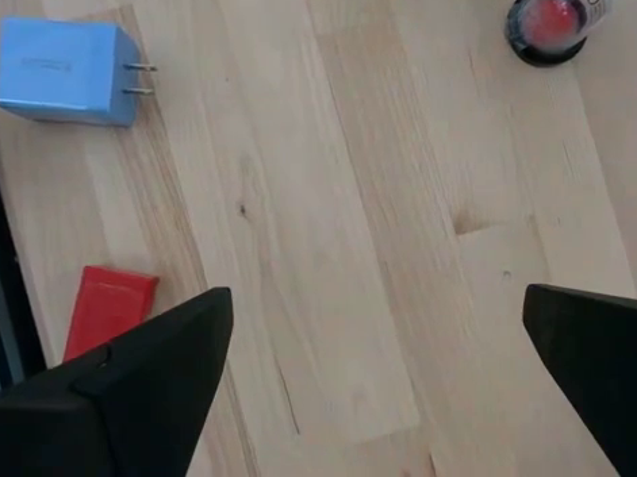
Operator: Would shoving the blue plug leftward bring it closer to the middle of the picture?
Robot: No.
Operator: If you pull the red block seen at (118, 292) toward the centre of the photo, on which side of it are you, right or left?
Robot: Right.
Operator: If y increases upward from the bottom of the image, is the y of the blue plug minus the y of the red block seen at (118, 292) positive or negative?
Robot: Positive.
Operator: Suppose the blue plug and a cup placed at the exact middle of the image trade positions. Which way does the blue plug travel, left or right?
Robot: Right.
Operator: Would a small rightward step of the gripper, as seen by the wrist camera, shrink its side-to-side gap to the red block seen at (118, 292)?
Robot: No.
